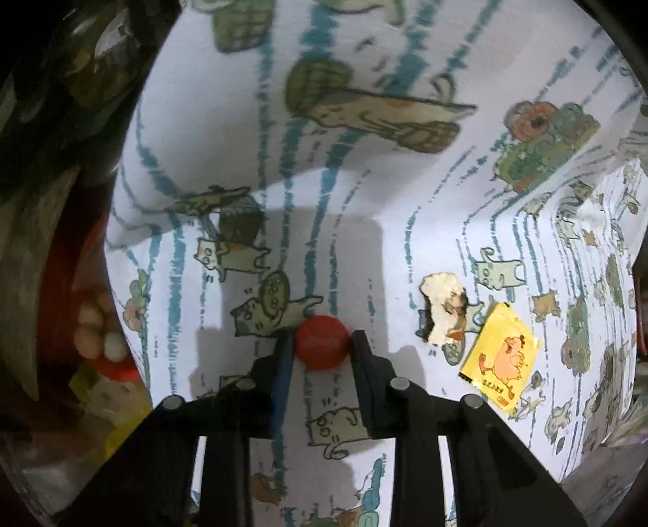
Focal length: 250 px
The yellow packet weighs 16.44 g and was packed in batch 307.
> Where along the depth axis is the red bottle cap located at column 321, row 343, counting from the camera? (Unit: cm) Tell me briefly.
Close to 11.6 cm.
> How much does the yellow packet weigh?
16.44 g
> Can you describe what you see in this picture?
My black gripper jaws are around a small round red object on a white cloth printed with cats and blue streaks, with a yellow packet and a torn scrap nearby and clutter around the edges.
> What is the depth value of the surface at column 501, row 372? (Unit: cm) Tell me briefly.
Looks like 12.0 cm.
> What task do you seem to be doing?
I seem to be picking up a small round red object from a patterned cloth.
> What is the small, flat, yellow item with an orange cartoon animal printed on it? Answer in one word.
Packet
